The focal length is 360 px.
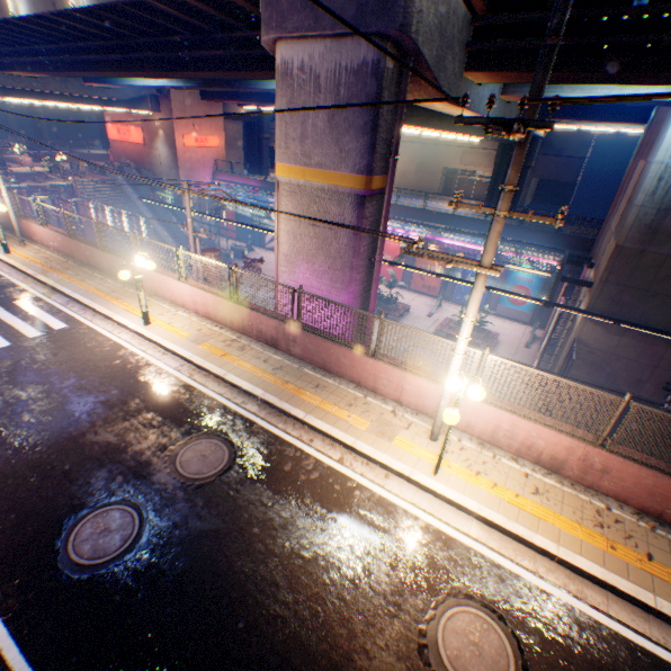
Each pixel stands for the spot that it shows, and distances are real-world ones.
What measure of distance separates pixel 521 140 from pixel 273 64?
41.5 ft

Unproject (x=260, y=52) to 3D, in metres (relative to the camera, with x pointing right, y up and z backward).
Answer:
(-2.83, 10.64, -13.66)

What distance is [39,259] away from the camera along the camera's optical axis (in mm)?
16226

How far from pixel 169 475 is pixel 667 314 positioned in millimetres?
18558

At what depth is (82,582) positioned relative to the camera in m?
5.37

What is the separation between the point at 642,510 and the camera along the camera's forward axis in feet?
23.3

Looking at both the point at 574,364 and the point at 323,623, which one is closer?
the point at 323,623

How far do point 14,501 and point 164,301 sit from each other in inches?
328

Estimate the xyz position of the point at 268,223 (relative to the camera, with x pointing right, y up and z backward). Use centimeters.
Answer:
(-733, 1214, -3923)

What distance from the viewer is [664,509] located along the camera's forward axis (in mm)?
6858

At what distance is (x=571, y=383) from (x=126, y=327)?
12.5m

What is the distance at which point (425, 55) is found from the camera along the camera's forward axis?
27.9 feet

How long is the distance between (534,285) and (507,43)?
2094 centimetres

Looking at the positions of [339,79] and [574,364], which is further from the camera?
[574,364]

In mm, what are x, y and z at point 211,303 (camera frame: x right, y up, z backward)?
(-4211, 1071, -12116)

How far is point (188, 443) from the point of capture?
7.92 m

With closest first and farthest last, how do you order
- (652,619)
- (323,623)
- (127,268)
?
(323,623), (652,619), (127,268)

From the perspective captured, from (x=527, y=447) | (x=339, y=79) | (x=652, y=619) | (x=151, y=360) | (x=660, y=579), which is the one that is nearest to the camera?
(x=652, y=619)

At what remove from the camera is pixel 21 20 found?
672 inches

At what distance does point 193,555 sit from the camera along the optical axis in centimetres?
586

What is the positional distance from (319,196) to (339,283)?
8.29 feet

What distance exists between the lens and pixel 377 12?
773 centimetres

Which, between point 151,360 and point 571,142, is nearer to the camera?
point 151,360
